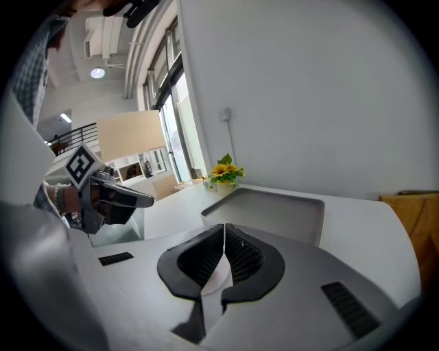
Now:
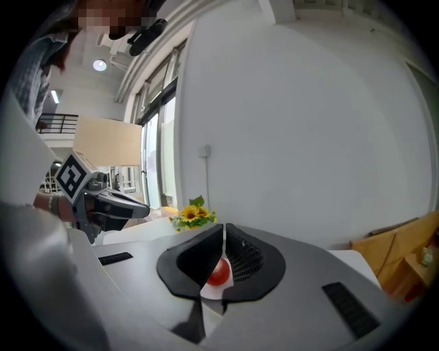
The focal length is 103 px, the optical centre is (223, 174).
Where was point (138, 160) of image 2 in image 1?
[163, 142]
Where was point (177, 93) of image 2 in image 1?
[185, 68]
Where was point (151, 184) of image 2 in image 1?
[179, 161]
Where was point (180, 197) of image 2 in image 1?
[208, 164]
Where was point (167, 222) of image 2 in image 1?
[199, 185]
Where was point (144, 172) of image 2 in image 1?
[171, 153]
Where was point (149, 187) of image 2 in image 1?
[178, 165]
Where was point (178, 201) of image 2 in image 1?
[207, 169]
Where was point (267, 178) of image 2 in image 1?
[291, 129]
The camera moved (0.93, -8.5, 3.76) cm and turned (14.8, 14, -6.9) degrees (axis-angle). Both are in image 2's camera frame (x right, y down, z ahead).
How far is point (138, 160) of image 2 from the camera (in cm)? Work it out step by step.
Same point in image 1: (163, 142)
Lens distortion: too large to triangulate
Depth by eye: about 134.1 cm
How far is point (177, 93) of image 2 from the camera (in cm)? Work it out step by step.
Same point in image 1: (185, 68)
Lens distortion: too large to triangulate
Depth by eye: about 86.2 cm
